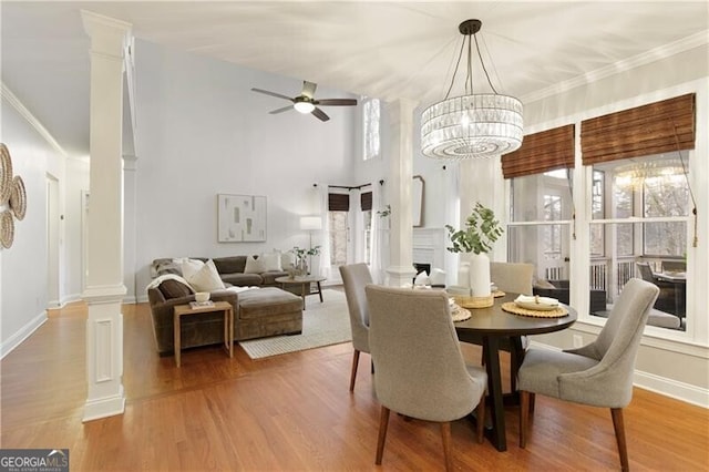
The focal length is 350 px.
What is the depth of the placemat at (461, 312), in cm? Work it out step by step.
Edge pixels: (451, 313), (471, 314)
Actual size ~ 12.5 cm
Size in the image = sqrt((471 - 451)**2 + (314 - 313)**2) = 20 px
Depth = focal length * actual size / size in the image = 350 * 12.5 / 20 = 218.8 cm
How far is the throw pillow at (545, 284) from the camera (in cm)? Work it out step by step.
Edge pixels: (532, 284), (555, 286)
Actual size ~ 24.2 cm
Size in the image = sqrt((555 - 532)**2 + (286 - 284)**2) = 23 px
Depth = focal length * actual size / size in the image = 350 * 24.2 / 23 = 368.3 cm
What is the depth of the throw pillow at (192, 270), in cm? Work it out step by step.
Edge pixels: (183, 277), (201, 260)
Actual size ~ 30.6 cm
Size in the image = sqrt((201 - 183)**2 + (277 - 260)**2) = 25 px
Depth = focal length * actual size / size in the image = 350 * 30.6 / 25 = 428.4 cm
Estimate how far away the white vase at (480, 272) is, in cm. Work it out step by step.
Edge pixels: (478, 253), (480, 297)
Actual size ~ 31.5 cm
Size in the image = sqrt((480 - 478)**2 + (297 - 253)**2) = 44 px
Depth = focal length * actual size / size in the image = 350 * 31.5 / 44 = 250.6 cm
